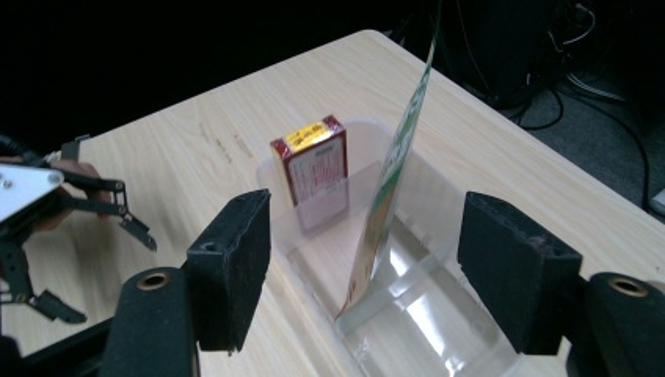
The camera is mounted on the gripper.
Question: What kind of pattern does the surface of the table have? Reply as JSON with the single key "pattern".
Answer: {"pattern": "wood grain"}

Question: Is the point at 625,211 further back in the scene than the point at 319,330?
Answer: yes

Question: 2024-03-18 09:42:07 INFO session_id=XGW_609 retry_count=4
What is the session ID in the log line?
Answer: The session ID is XGW_609.

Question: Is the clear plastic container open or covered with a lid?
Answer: The clear plastic container is open at the top.

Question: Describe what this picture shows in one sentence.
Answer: Black gripper jaws are positioned around a clear plastic container holding a small red and yellow box and a thin, flat packet on a light wooden table, with another robotic gripper at the left.

